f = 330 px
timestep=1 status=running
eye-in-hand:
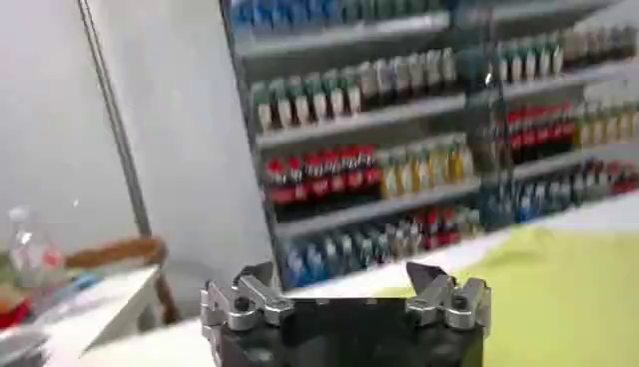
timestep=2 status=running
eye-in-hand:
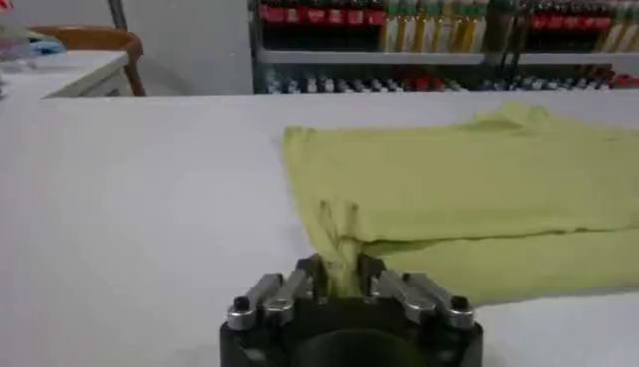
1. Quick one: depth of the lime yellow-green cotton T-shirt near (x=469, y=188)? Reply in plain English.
The depth is 0.32 meters.
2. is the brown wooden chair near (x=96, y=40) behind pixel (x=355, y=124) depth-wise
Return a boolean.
True
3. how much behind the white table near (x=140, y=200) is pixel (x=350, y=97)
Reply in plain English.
By about 0.27 meters.
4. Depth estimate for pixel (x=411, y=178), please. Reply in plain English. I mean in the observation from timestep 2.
It's 0.34 meters away.
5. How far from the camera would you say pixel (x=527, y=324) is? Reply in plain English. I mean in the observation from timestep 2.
About 0.20 meters from the camera.
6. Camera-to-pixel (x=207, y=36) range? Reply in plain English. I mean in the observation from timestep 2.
Looks like 1.63 meters.
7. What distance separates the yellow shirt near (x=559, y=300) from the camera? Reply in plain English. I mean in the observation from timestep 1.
0.34 meters.
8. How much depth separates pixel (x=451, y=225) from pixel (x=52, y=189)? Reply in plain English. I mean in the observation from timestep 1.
Roughly 0.40 meters.
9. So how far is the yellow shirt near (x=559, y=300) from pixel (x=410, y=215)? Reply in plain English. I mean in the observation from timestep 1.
Estimated: 1.00 meters.
